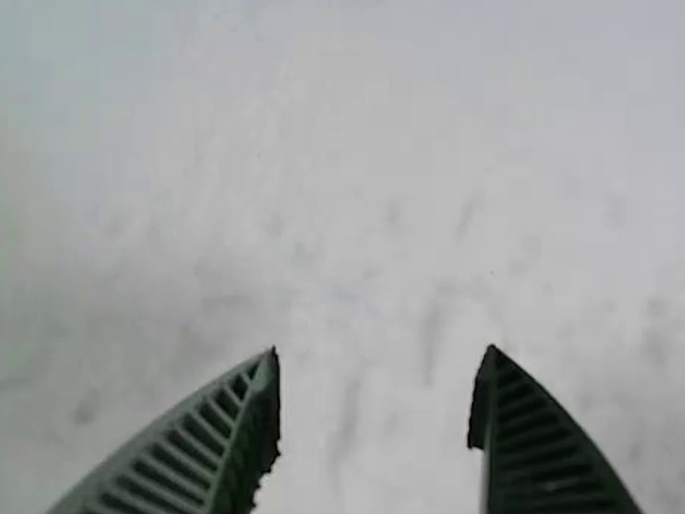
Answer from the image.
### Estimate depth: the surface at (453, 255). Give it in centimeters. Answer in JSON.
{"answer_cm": 20.3}

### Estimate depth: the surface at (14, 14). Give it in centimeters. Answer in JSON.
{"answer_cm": 21.1}

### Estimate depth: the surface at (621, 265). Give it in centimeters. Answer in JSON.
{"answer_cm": 20.7}

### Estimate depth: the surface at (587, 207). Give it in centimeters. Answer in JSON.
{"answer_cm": 21.2}

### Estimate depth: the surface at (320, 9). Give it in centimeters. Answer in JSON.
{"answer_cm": 22.3}

